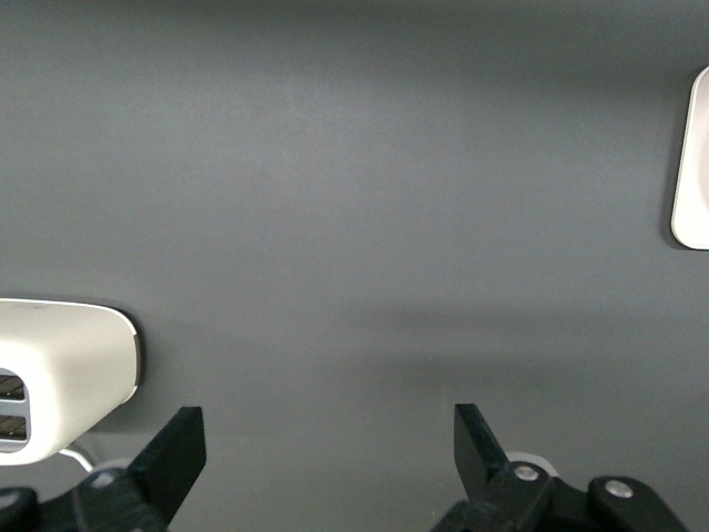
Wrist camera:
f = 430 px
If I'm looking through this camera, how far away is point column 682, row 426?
About 0.572 m from the camera.

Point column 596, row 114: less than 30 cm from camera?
No

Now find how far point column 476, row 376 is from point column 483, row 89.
That's roughly 0.362 m.

